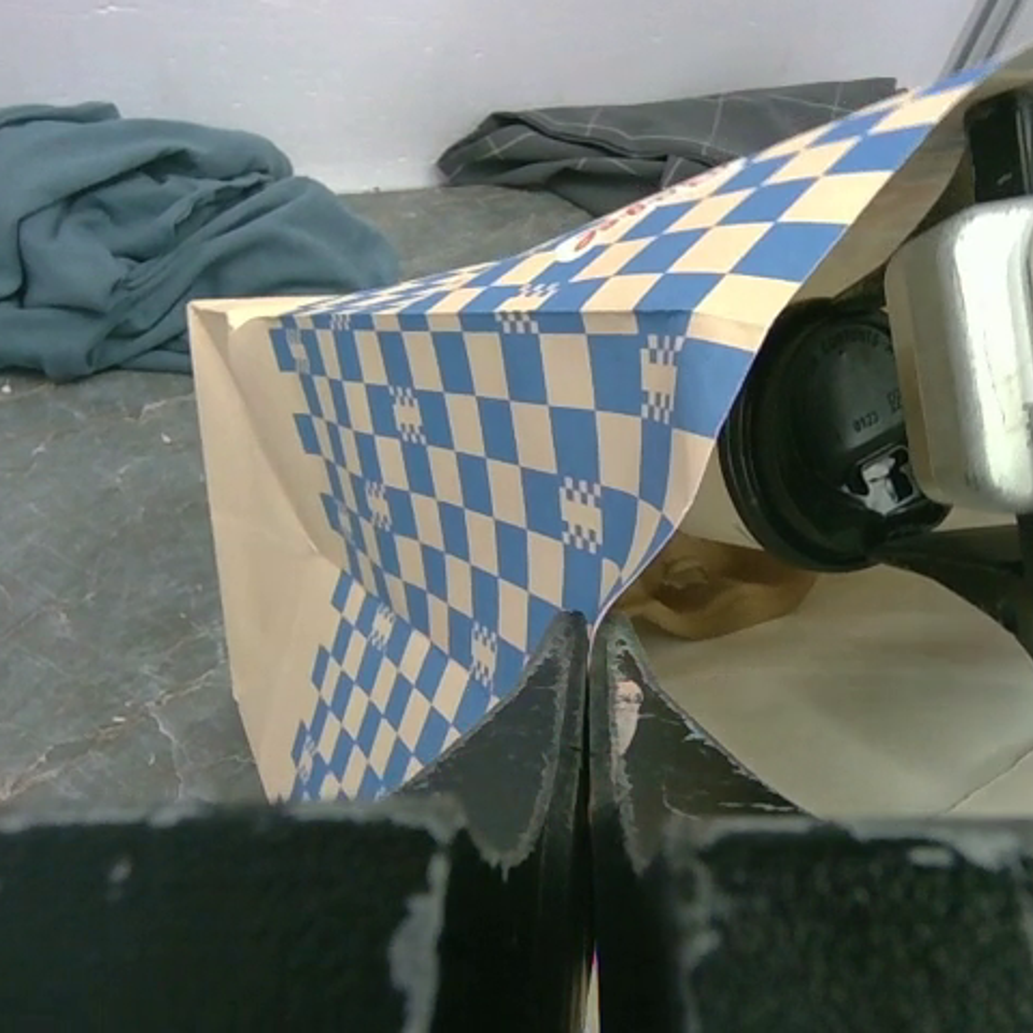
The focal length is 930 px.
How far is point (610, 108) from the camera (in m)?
0.702
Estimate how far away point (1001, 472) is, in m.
0.124
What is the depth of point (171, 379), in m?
0.474
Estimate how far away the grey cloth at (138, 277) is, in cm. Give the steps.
Actual size ≈ 12.6 cm
Edge pixels: (127, 119), (145, 368)
Apparent size = √((145 - 127)² + (368 - 119)²) = 250 px
Distance = focal length × actual size / apparent size = 930 × 12.6 / 250 = 46.9 cm
